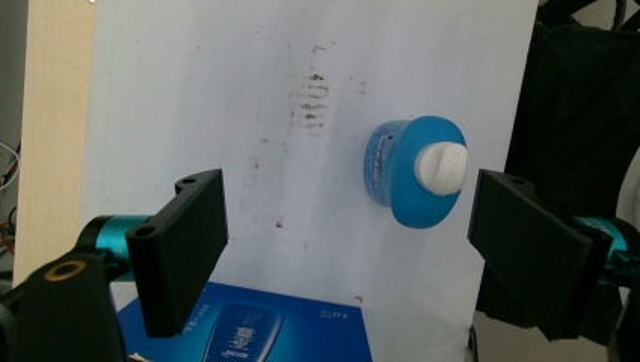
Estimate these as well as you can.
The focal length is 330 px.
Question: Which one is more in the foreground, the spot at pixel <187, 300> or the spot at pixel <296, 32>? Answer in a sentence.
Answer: The spot at pixel <187, 300> is in front.

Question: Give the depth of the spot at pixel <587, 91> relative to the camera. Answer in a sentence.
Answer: The spot at pixel <587, 91> sits about 0.385 m away.

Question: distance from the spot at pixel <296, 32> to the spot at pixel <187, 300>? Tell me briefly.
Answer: ~0.360 m

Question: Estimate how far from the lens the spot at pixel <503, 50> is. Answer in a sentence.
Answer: I'd say 0.375 m.

